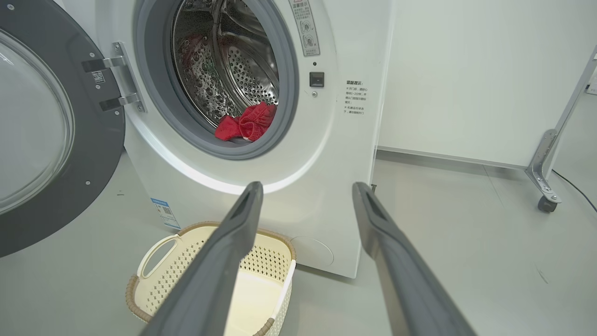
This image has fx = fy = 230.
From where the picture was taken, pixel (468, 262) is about 0.607m away.
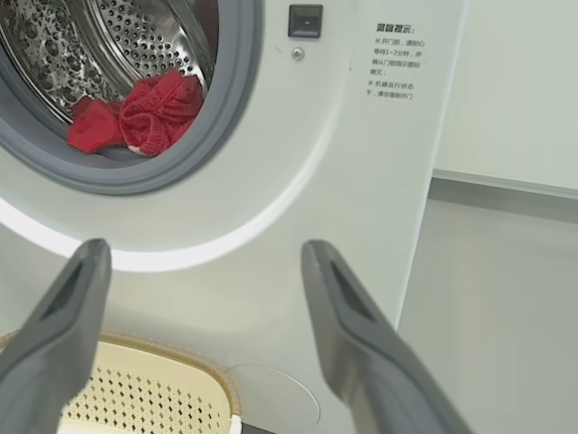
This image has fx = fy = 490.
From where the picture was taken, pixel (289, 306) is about 0.454m away.
